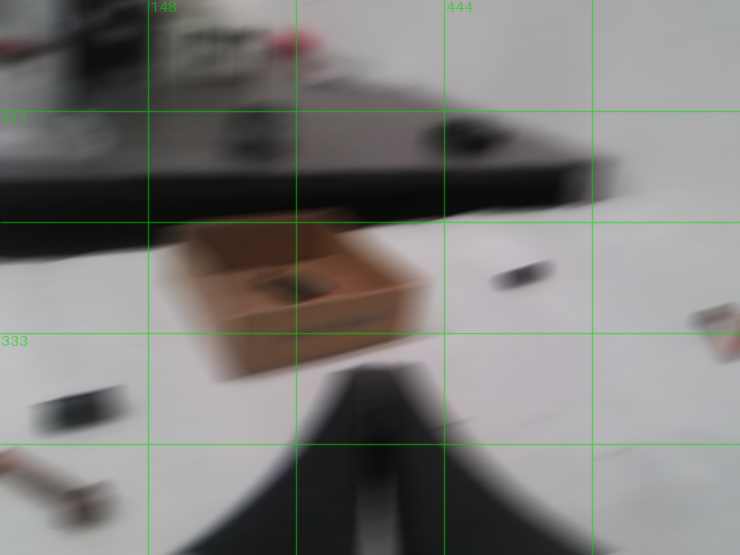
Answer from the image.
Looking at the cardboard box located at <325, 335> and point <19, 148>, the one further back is point <19, 148>.
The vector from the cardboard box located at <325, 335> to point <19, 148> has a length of 34.4 centimeters.
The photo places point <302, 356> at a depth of 39.9 centimeters.
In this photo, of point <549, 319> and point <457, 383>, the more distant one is point <549, 319>.
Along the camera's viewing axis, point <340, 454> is 8.2 centimeters out.
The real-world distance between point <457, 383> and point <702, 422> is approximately 17.9 centimeters.
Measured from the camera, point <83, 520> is 26.3 centimeters away.
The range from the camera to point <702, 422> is 41.7 centimeters.
